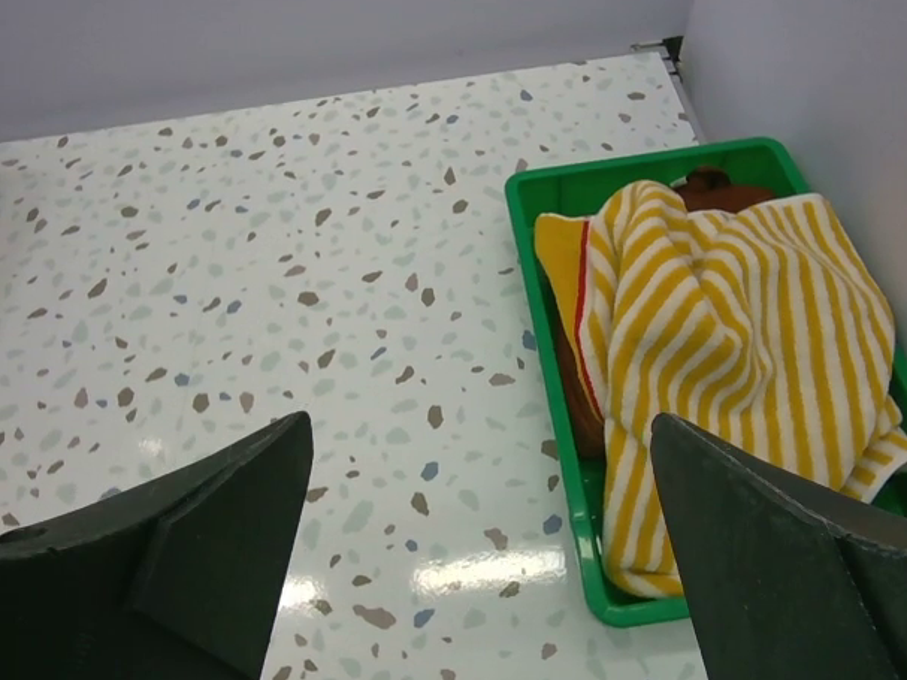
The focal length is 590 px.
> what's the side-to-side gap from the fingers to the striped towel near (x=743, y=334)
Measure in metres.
0.15 m to the right
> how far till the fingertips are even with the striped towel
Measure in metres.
0.15 m
